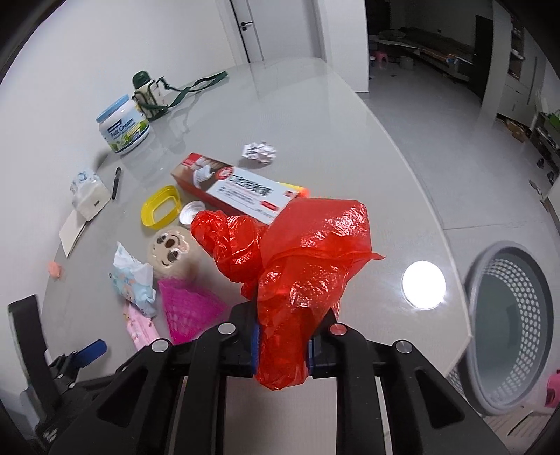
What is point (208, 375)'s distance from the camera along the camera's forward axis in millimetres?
52

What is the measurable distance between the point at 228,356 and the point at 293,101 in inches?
20.04

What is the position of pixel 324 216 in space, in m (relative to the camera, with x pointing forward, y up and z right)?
(0.100, 0.011, 0.021)

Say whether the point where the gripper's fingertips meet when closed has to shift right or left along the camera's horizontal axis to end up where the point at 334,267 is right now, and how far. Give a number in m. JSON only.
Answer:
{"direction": "right", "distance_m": 0.021}

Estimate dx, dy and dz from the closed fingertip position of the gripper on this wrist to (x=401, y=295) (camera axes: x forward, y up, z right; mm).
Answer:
(55, -19, 118)

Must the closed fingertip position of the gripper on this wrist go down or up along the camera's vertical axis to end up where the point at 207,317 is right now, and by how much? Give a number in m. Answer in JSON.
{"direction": "down", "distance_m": 0.039}

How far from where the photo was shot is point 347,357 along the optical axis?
2.41 inches

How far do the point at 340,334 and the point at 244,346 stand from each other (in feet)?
0.12

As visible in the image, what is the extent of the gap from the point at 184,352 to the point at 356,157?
1.028 ft

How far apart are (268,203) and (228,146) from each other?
0.690ft

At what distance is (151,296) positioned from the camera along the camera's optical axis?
195mm

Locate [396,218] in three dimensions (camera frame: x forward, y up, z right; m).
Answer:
(0.228, 0.024, 0.137)

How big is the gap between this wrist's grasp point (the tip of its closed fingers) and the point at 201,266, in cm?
14.7

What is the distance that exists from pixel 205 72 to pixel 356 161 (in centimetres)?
175.9

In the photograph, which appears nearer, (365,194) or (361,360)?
(361,360)

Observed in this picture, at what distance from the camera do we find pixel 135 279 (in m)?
0.19

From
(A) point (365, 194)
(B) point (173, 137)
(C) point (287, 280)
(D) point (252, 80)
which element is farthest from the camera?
(D) point (252, 80)

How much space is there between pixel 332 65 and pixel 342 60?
0.418ft

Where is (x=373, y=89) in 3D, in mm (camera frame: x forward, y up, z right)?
(1952, 1807, 1112)

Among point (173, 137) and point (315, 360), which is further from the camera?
point (173, 137)

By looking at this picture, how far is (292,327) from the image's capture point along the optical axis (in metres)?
0.07

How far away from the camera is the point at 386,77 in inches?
85.36

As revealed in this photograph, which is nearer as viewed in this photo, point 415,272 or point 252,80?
point 415,272

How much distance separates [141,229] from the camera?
11.76 inches

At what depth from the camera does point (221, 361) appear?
0.06m

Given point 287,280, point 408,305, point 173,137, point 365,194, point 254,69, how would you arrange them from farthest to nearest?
point 254,69, point 173,137, point 365,194, point 408,305, point 287,280

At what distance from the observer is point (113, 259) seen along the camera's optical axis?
0.28 metres
